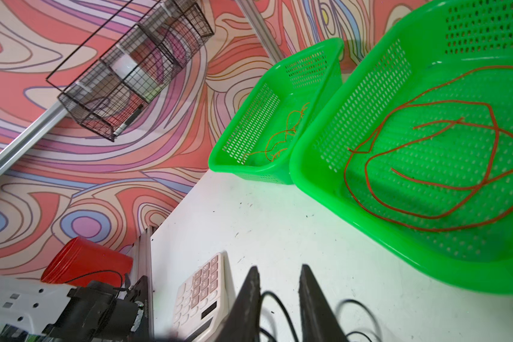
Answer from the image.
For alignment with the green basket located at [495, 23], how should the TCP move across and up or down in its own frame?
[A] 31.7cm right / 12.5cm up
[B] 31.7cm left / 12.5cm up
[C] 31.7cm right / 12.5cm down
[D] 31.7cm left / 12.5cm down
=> [A] 31.7cm right / 12.5cm up
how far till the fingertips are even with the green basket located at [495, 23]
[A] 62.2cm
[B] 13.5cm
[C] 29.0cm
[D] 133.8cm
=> [C] 29.0cm
